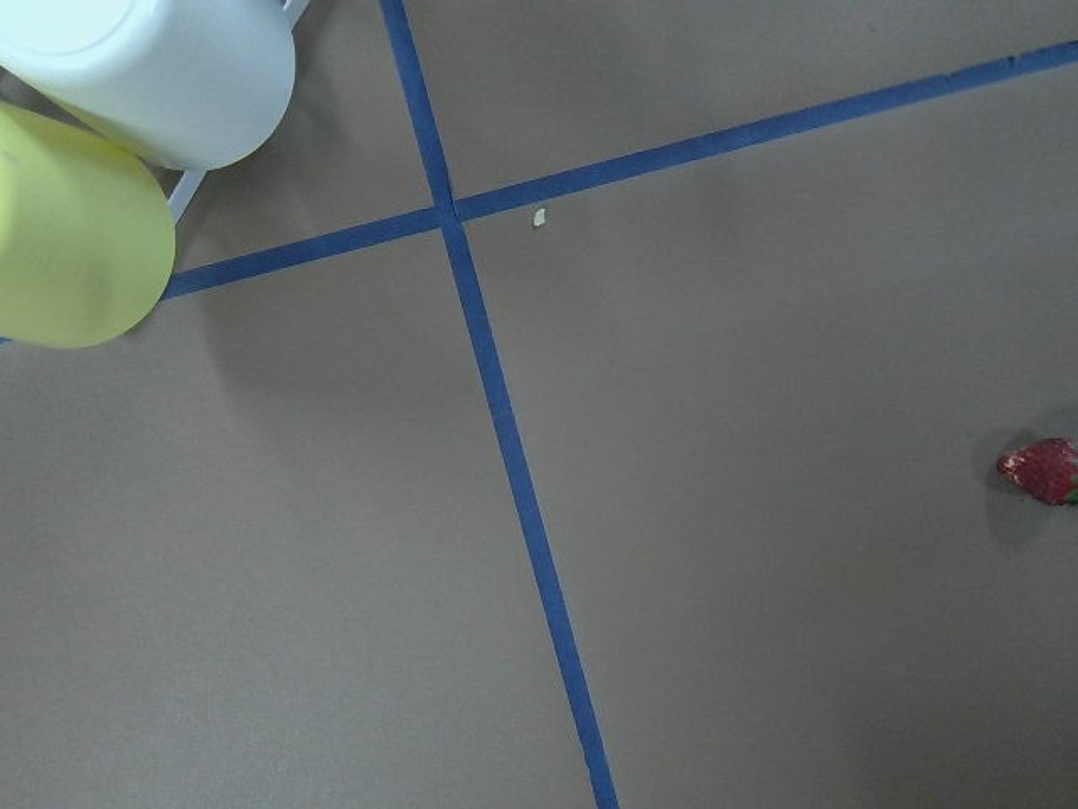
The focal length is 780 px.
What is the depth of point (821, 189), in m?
0.35
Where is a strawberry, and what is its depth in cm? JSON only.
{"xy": [1045, 471], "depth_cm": 33.9}
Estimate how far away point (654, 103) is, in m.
0.34
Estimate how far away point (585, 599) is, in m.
0.36
